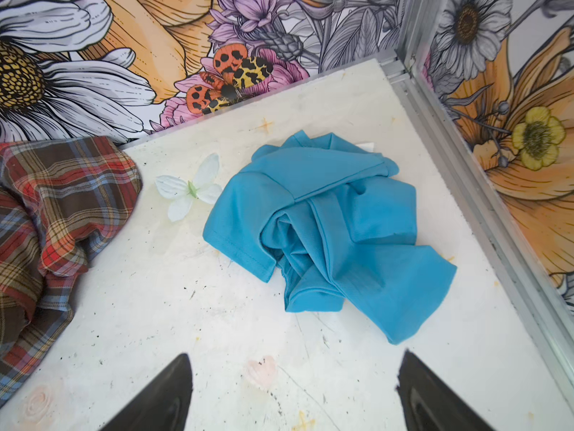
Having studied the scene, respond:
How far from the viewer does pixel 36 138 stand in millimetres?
397

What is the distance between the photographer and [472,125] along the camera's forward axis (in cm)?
35.2

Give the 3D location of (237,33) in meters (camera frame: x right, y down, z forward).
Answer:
(-0.068, -0.234, 0.348)

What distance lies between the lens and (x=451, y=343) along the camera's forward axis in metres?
0.244

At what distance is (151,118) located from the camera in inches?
16.60

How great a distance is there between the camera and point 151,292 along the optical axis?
1.051 ft

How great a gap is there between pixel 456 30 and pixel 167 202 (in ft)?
1.538

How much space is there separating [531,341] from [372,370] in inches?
6.52

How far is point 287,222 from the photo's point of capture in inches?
9.64

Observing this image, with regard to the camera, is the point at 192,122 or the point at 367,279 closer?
the point at 367,279

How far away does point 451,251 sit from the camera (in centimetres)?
27.7

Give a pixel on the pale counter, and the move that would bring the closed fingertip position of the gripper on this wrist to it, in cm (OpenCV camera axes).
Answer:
(180,317), offset (-13.5, 6.5, 21.0)

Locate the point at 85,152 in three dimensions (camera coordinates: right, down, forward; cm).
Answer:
(-31.7, -9.2, 39.6)

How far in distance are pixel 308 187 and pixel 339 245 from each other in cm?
6.3

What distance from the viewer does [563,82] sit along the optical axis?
0.761ft

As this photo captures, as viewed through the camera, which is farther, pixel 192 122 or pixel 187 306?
pixel 192 122

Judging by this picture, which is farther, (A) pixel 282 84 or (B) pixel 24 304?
(A) pixel 282 84

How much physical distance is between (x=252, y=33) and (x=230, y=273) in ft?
1.022
